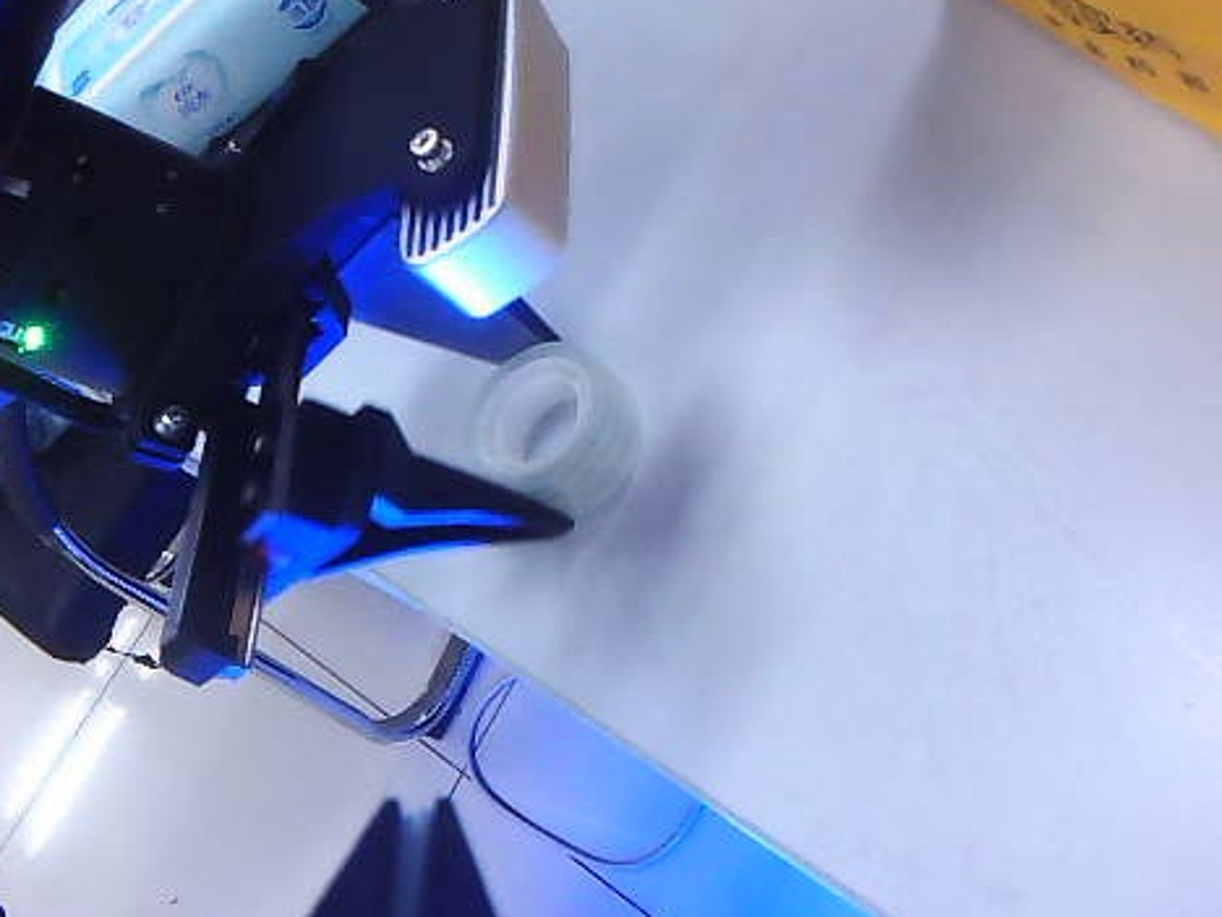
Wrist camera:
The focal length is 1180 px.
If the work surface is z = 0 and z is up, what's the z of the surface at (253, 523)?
9.6 cm
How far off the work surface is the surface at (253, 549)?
9.0 cm
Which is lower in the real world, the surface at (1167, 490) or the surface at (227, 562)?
the surface at (1167, 490)
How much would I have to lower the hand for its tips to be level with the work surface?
16.2 cm
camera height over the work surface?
24.1 cm
